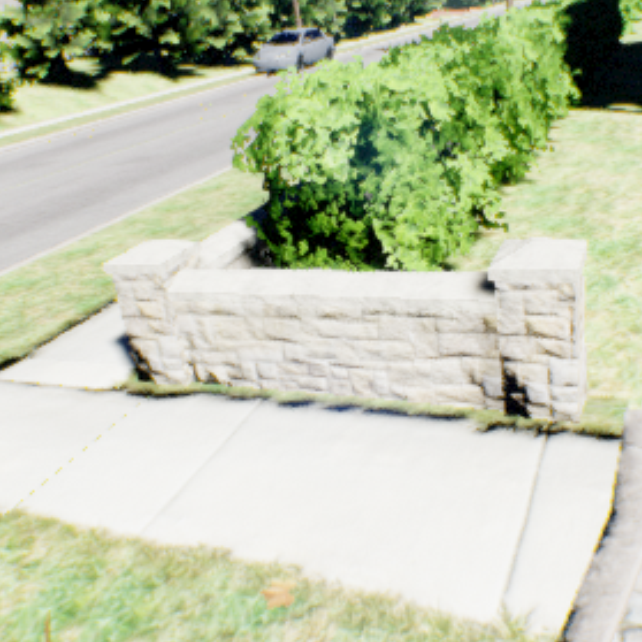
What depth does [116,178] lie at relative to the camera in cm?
1306

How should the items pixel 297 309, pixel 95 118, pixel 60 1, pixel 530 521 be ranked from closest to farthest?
pixel 530 521
pixel 297 309
pixel 95 118
pixel 60 1

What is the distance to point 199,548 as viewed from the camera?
3.47m

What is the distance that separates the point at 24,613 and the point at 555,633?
2.17m

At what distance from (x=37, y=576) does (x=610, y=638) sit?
8.02ft

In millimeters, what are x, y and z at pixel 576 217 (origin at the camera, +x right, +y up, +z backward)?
(2618, 1076, -7296)

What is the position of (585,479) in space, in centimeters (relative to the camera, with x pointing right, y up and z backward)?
(125, -73, -345)

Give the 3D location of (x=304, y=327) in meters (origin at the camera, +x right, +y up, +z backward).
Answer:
(-0.08, -0.02, -4.44)

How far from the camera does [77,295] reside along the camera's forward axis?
23.2ft

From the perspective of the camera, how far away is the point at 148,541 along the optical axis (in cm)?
358

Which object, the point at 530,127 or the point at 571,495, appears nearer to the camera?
the point at 571,495

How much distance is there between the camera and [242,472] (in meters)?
3.96

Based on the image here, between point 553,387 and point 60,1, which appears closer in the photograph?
point 553,387

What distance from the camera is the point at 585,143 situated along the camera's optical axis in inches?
405

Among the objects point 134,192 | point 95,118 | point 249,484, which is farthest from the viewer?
point 95,118

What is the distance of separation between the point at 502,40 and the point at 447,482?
237 inches

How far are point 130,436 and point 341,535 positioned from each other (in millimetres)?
1679

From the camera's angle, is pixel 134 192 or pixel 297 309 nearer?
pixel 297 309

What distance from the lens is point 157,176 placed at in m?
12.7

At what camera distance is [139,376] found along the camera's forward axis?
16.9ft

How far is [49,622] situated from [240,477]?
109 cm

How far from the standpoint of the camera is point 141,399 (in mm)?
4918

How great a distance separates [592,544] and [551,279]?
1.24m
